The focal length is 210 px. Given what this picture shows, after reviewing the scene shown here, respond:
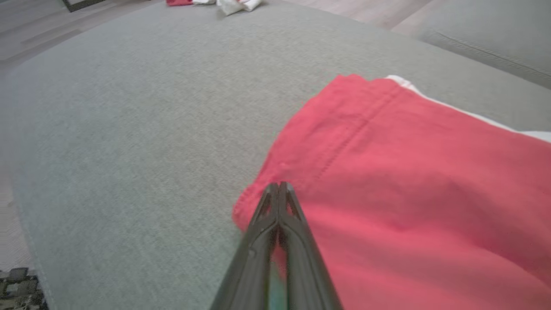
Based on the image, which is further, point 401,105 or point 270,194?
point 401,105

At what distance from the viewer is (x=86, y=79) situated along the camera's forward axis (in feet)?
0.80

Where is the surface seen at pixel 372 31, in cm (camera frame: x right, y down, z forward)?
(12.8, -18.6, 27.4)

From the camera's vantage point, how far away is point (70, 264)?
5.51 inches

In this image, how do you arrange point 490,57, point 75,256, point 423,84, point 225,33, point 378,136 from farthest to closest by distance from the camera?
point 490,57
point 225,33
point 423,84
point 75,256
point 378,136

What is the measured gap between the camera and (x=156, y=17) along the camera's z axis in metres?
0.33

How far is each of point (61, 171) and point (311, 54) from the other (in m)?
0.27

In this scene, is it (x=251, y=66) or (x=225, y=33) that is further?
(x=225, y=33)

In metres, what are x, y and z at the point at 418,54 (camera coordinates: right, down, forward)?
(0.160, -0.132, 0.232)

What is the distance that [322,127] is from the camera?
122 millimetres

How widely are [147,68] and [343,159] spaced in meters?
0.25

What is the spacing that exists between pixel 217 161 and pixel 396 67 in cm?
19.9

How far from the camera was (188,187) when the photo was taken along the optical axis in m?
0.15

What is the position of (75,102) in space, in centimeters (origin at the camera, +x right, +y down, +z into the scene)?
(-22.0, -7.6, 22.4)

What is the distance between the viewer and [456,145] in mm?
113

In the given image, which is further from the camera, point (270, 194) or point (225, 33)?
point (225, 33)

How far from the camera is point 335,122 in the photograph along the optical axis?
0.12 metres

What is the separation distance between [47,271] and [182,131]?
140mm

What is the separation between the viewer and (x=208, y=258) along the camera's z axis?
0.414ft

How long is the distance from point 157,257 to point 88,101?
201 mm

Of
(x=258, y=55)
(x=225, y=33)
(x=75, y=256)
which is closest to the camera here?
(x=75, y=256)

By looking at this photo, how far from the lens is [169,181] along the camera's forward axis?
0.16 metres

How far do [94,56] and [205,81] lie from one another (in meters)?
0.19
